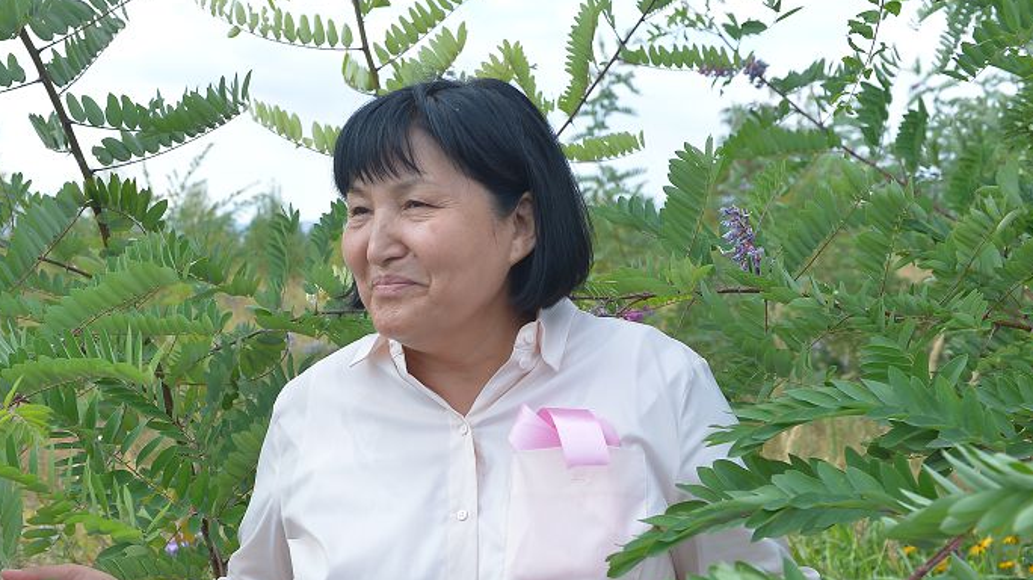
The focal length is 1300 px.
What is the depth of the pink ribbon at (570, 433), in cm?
139.9
